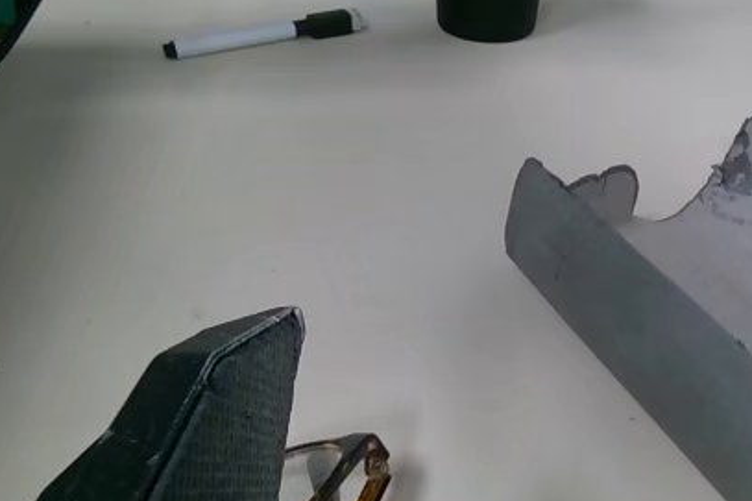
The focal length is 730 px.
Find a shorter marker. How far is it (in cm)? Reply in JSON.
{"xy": [327, 24], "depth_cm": 40.2}
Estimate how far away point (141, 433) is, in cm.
6.4
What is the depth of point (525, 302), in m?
0.241
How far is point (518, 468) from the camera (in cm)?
18.8
